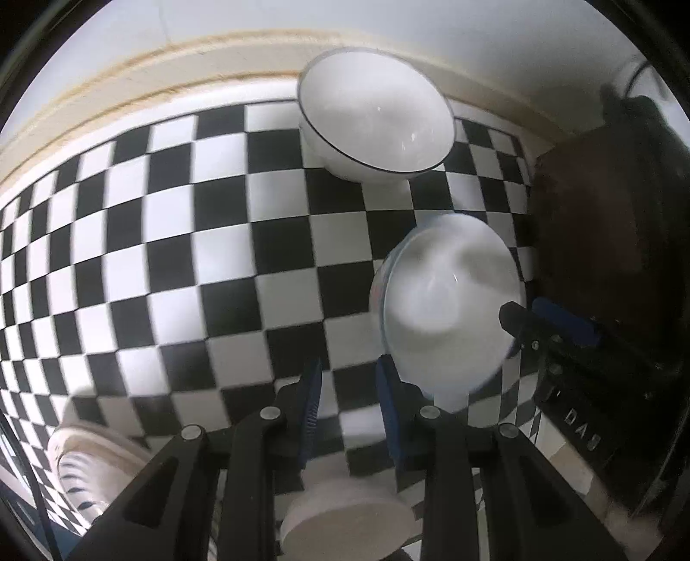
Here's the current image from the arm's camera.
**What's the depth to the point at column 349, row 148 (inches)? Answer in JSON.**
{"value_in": 8.3}

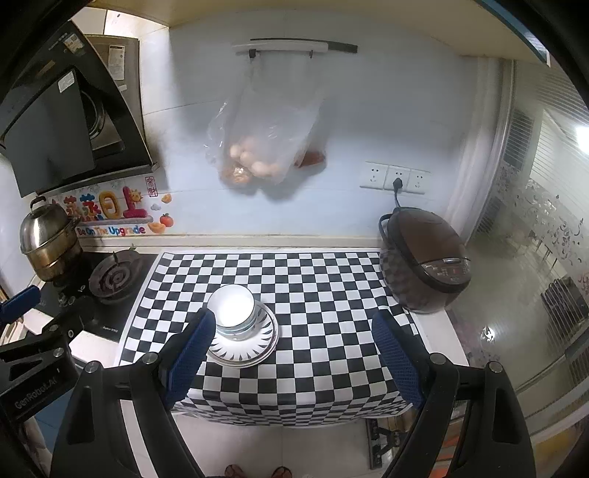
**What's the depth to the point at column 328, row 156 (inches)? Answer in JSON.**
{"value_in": 25.8}

